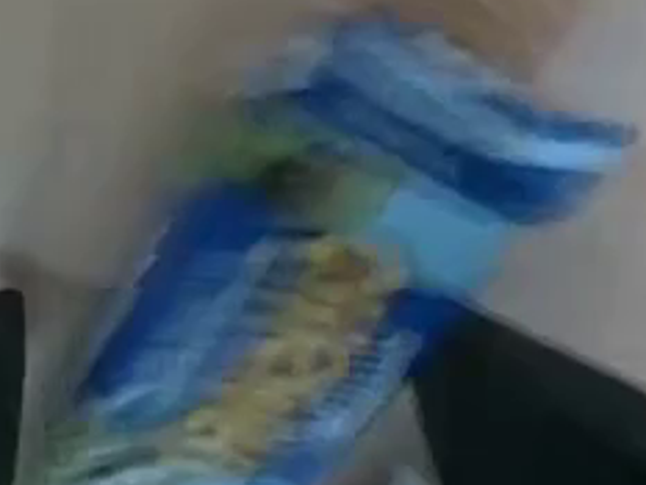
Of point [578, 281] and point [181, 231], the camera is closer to point [181, 231].
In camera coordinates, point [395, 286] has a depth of 94 mm.
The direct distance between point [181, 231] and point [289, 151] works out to 15 mm.
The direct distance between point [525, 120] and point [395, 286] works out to 20 mm.
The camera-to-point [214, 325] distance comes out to 93 mm.
